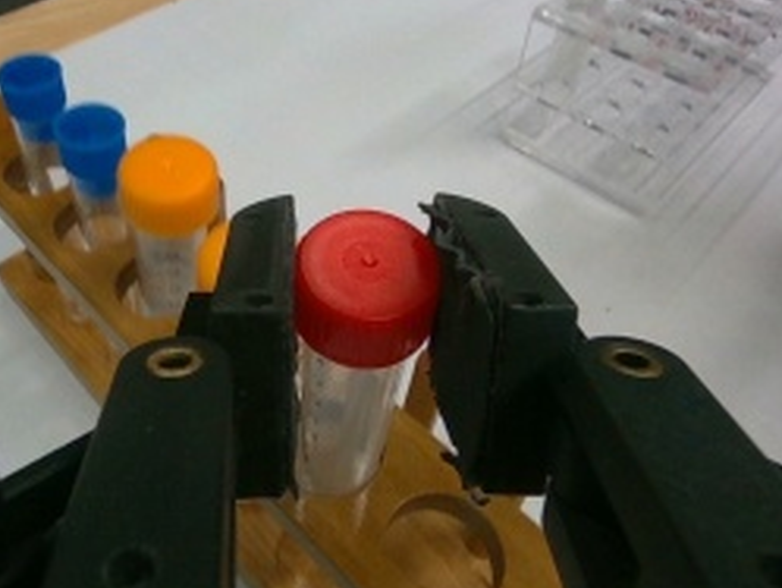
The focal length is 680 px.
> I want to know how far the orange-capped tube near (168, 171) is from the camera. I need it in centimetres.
14.1
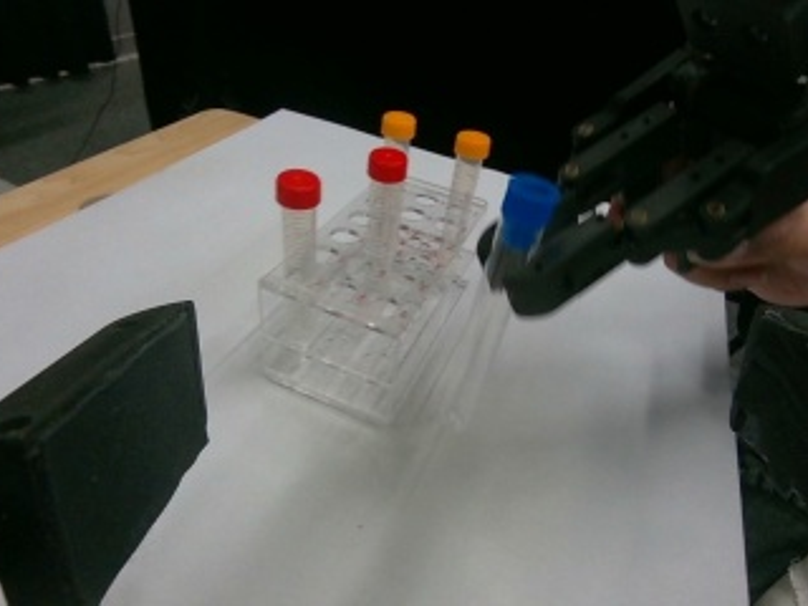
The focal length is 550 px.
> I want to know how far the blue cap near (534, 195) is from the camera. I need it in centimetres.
16.7
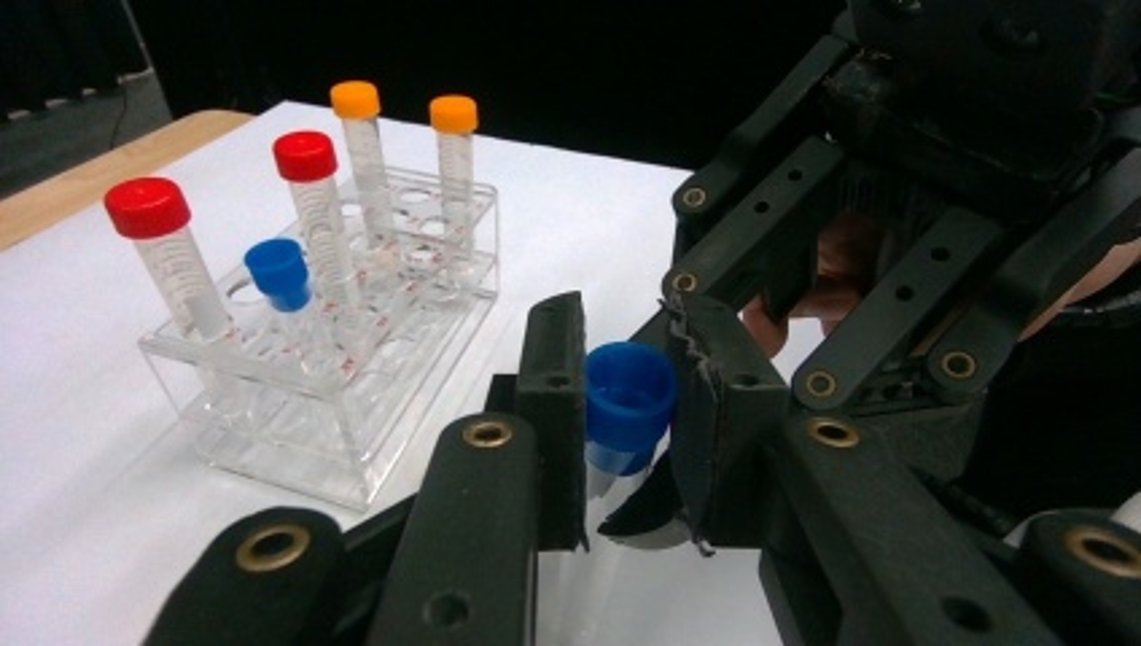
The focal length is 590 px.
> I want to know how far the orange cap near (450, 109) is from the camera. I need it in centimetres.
26.6
